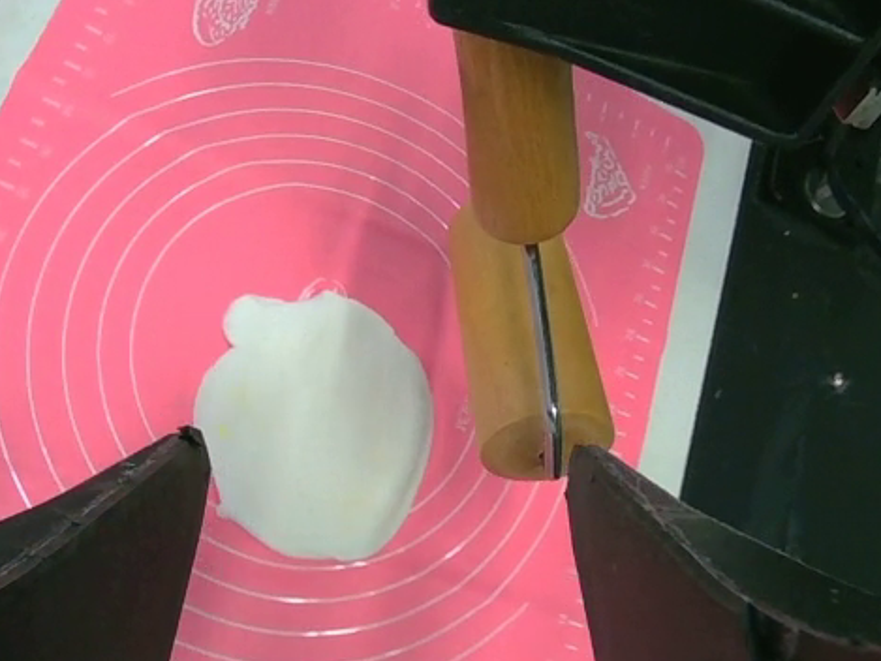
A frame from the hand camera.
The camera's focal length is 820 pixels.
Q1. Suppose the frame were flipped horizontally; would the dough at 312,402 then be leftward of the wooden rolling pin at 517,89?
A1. No

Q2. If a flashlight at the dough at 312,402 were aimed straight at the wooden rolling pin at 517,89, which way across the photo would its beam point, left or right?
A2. Right

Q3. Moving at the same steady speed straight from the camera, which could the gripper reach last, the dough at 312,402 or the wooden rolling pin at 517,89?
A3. The dough

